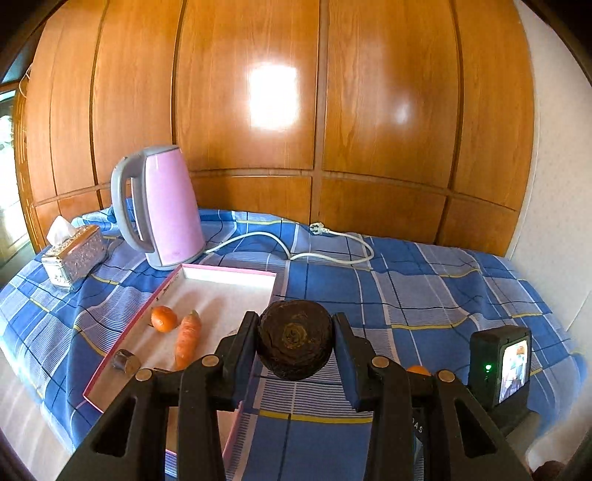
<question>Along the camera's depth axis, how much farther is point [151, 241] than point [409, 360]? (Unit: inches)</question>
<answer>about 4.3 inches</answer>
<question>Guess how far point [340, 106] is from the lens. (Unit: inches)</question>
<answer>about 17.2 inches</answer>
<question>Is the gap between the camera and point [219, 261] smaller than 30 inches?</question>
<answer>yep</answer>
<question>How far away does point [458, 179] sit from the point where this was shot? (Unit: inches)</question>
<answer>about 19.1 inches</answer>
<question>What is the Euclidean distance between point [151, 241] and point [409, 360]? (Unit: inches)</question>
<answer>about 18.7 inches</answer>
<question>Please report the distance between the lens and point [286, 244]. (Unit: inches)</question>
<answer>about 20.7 inches</answer>
